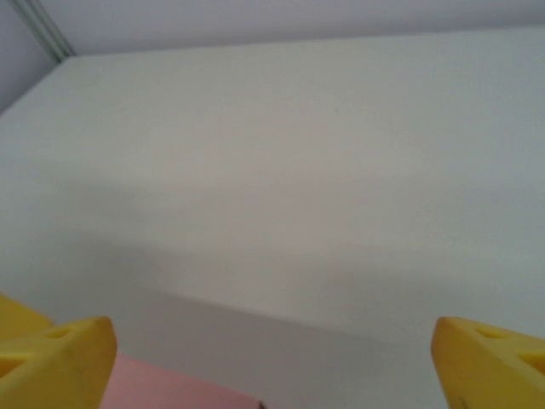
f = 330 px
Prompt: Is it the surface at (x=202, y=186) or the surface at (x=530, y=215) that's closer to the camera? Answer in a sentence.
Response: Between the surface at (x=202, y=186) and the surface at (x=530, y=215), the one more in the foreground is the surface at (x=530, y=215).

Prompt: What distance separates the surface at (x=55, y=290) from the camera? Round it. Tell me briefly.
Response: The camera depth at the surface at (x=55, y=290) is 32 cm.

Prompt: I'd like the distance from the camera to the surface at (x=528, y=362). Round it. Answer in a sentence.
Response: Relative to the camera, the surface at (x=528, y=362) sits at a depth of 7 cm.

Prompt: From this vantage point, how far off is the surface at (x=392, y=348)? Round it. Answer in a sentence.
Response: From where the picture was taken, the surface at (x=392, y=348) is about 22 cm away.

Prompt: Can you tell how far the surface at (x=129, y=61) is from the camera? Round it. Answer in a sentence.
Response: In camera coordinates, the surface at (x=129, y=61) has a depth of 61 cm.

